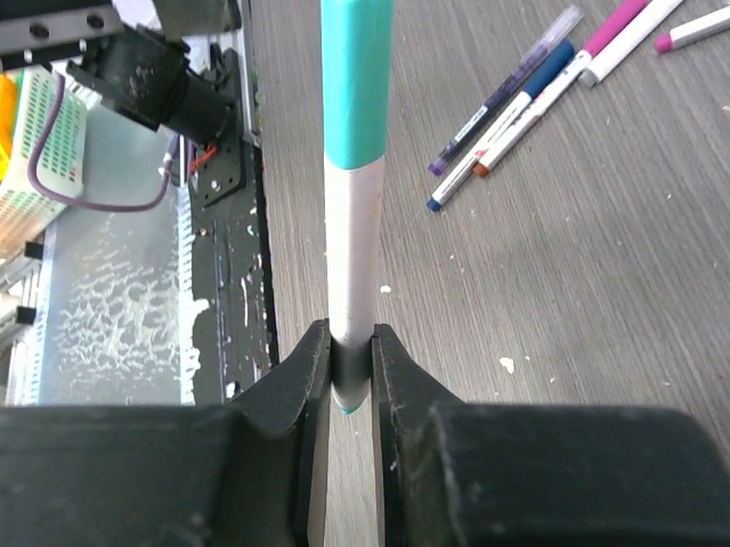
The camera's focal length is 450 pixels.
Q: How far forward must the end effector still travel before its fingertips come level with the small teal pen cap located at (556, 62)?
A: Approx. 21.5 cm.
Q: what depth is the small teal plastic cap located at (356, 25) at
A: Approx. 7.0 cm.
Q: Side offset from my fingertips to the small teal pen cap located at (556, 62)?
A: Right 13.2 cm.
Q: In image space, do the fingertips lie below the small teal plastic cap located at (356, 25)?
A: Yes.
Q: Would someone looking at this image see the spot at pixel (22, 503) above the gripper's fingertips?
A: No.
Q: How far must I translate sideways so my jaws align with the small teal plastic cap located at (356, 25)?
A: Right 0.2 cm.
